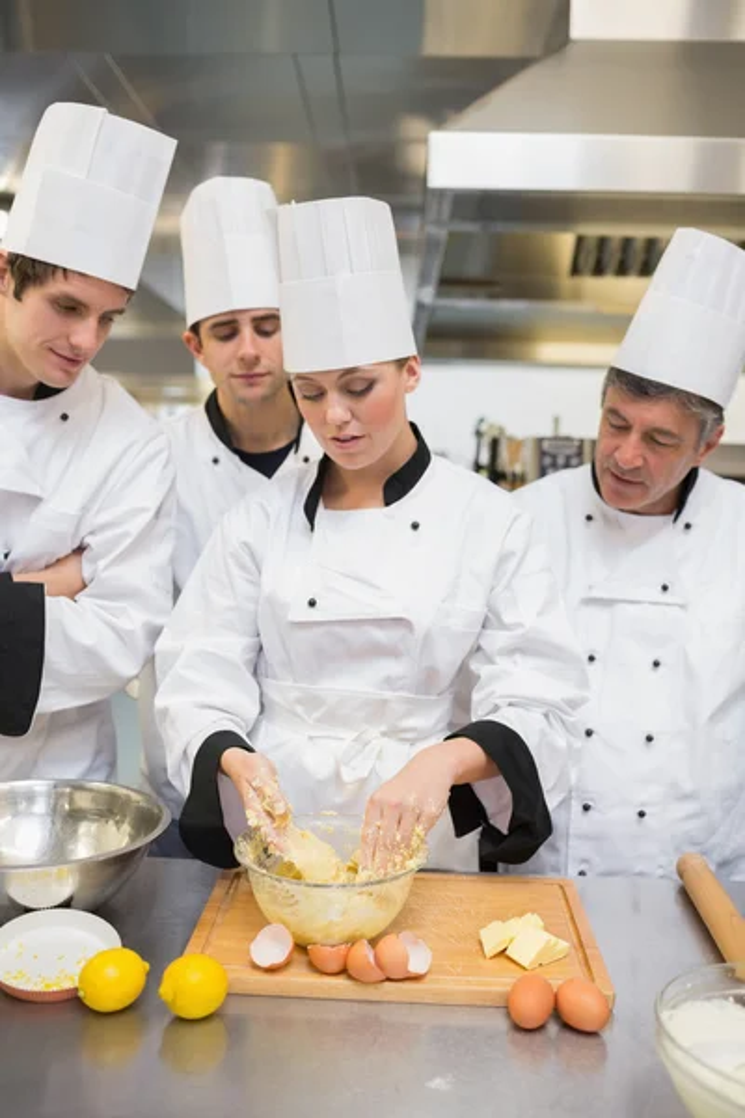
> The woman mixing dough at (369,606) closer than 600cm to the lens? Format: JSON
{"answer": true}
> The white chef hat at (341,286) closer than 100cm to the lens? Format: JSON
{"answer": false}
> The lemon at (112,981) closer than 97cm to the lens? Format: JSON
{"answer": false}
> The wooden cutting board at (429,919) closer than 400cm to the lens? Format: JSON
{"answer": true}
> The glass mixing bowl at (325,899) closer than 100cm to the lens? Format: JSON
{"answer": false}
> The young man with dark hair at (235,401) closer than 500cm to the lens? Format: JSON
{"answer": true}
